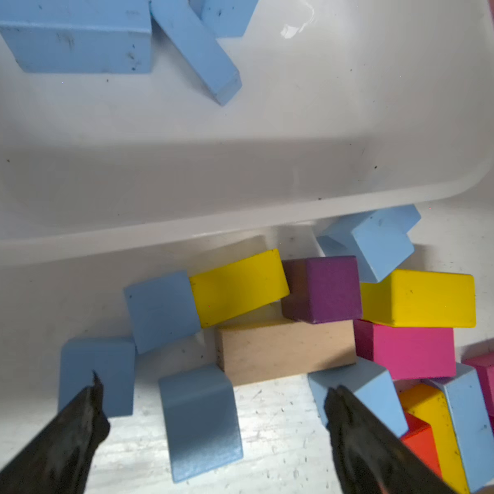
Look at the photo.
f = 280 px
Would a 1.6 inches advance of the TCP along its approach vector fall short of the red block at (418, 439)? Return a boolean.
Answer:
False
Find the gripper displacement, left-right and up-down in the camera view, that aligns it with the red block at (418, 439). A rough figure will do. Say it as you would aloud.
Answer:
Right four inches, then down two inches
